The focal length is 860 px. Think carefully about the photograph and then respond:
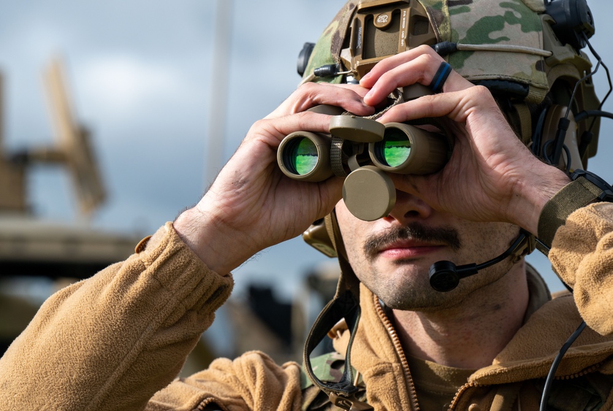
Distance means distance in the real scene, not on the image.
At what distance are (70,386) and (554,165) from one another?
5.37 ft

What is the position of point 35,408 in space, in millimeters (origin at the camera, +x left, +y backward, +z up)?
(773, -2467, -578)

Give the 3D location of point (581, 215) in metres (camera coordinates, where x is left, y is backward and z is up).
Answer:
(-0.72, -2.26, -0.02)

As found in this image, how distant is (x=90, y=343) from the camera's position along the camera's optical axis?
252 centimetres

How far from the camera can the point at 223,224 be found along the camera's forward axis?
2631 millimetres

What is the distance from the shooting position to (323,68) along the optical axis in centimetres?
301

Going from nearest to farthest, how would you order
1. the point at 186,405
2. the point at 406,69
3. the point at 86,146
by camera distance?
the point at 406,69 → the point at 186,405 → the point at 86,146

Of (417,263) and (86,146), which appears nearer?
(417,263)

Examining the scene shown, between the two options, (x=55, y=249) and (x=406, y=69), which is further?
(x=55, y=249)

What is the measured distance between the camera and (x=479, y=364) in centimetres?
284

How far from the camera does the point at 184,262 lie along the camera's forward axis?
8.32 ft

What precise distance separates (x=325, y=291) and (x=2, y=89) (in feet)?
32.3

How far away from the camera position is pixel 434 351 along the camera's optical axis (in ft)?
9.48

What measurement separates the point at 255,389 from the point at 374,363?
44cm

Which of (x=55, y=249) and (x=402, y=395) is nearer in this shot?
(x=402, y=395)

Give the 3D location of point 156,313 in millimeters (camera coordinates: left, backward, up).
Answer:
(442, -2539, -318)

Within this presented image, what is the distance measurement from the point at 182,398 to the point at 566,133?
1.58 meters

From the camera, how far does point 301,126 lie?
2455 millimetres

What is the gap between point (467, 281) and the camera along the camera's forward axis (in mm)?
2760

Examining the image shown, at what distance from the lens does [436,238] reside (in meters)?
2.69

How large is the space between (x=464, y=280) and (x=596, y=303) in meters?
0.58

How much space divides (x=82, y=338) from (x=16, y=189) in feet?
57.4

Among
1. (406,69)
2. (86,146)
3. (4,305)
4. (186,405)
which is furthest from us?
(86,146)
